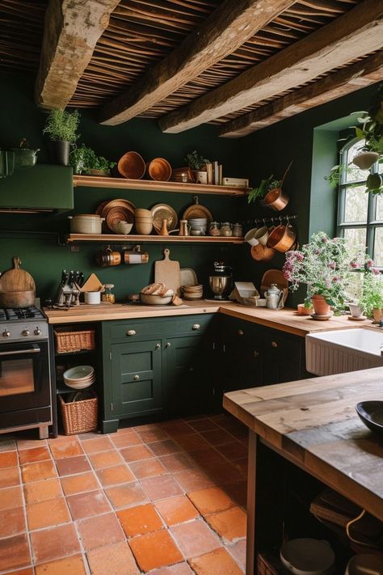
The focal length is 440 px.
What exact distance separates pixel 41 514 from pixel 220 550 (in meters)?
1.05

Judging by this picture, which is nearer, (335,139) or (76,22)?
(76,22)

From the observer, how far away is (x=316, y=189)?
3.73 m

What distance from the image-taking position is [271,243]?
4.02 metres

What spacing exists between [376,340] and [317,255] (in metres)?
0.85

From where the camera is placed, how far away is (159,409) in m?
3.80

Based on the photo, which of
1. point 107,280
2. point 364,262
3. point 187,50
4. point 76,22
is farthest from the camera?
point 107,280

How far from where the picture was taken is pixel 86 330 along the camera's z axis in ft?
11.8

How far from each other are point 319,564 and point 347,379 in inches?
24.7

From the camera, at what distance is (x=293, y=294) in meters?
3.94

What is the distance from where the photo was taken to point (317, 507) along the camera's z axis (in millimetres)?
1390

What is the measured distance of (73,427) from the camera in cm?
361

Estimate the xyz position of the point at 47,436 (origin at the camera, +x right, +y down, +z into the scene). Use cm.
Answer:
(-115, 118, 353)

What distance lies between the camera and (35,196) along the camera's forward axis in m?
3.39

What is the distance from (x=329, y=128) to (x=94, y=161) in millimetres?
2015

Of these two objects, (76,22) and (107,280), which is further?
(107,280)

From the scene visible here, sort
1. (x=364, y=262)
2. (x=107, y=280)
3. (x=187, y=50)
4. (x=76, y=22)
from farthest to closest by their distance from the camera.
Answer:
(x=107, y=280) → (x=364, y=262) → (x=187, y=50) → (x=76, y=22)

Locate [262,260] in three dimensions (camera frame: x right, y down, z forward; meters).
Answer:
(0.69, -0.26, 4.33)

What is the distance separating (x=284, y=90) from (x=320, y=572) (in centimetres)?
299

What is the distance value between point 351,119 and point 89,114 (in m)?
2.27

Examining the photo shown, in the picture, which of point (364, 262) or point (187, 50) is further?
point (364, 262)

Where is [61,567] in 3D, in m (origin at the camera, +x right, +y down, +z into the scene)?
(-0.63, 1.35, 2.14)

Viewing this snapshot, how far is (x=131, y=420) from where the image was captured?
12.4ft
